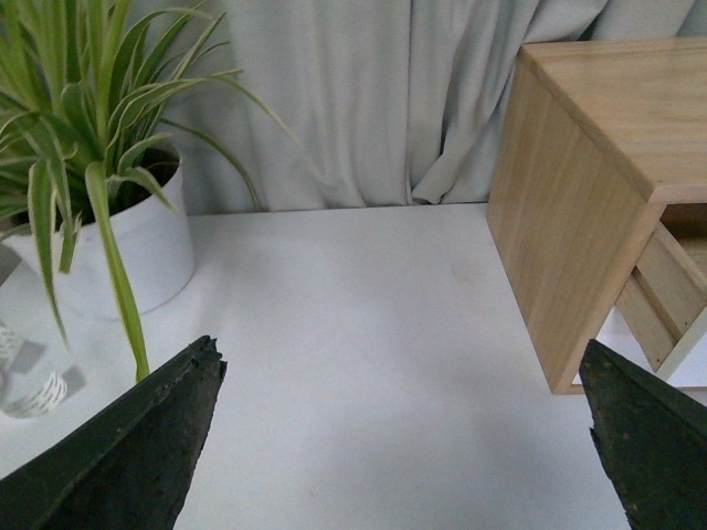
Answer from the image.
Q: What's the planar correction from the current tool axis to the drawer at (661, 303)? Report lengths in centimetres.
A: 16.9 centimetres to the right, 7.6 centimetres down
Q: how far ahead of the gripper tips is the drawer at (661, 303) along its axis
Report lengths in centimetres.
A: around 13.2 centimetres
